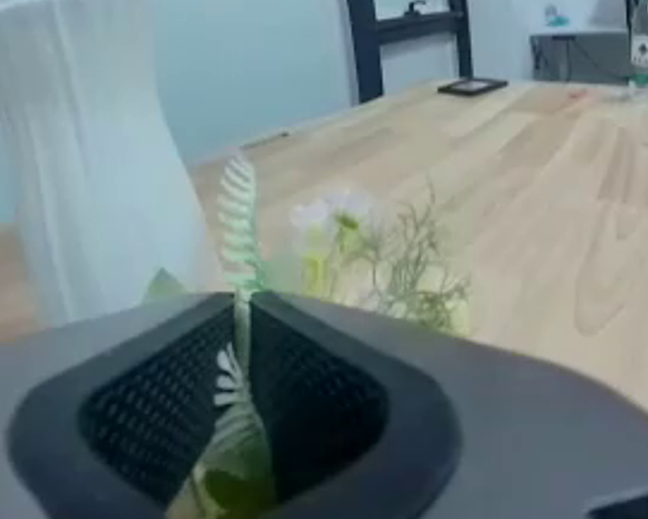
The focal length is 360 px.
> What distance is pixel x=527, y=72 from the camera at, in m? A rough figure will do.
1.89 m
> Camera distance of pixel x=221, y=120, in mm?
983 mm
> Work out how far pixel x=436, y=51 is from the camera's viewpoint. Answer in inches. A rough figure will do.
64 in
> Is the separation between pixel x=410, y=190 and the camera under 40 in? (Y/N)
Y
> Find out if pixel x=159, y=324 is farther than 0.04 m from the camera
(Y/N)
Y
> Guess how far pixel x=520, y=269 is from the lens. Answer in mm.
304 mm
